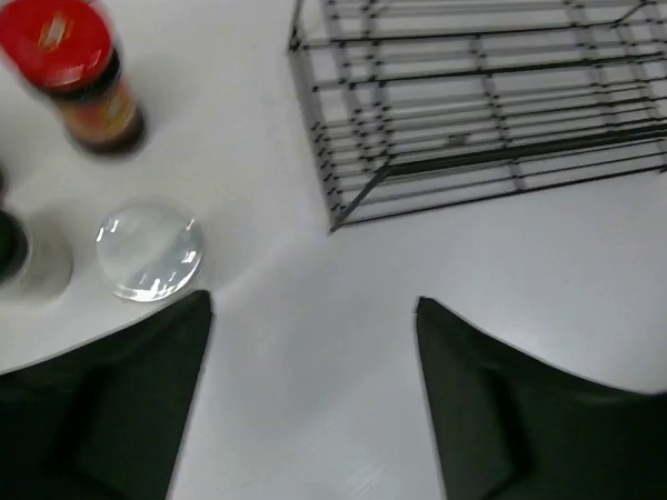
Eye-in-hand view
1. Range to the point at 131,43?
16 in
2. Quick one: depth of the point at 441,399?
4 in
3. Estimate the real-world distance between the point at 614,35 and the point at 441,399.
25 in
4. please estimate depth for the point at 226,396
15 in
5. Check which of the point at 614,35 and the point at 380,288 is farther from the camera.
the point at 614,35
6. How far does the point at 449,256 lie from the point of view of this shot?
18 in
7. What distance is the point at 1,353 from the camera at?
13 in
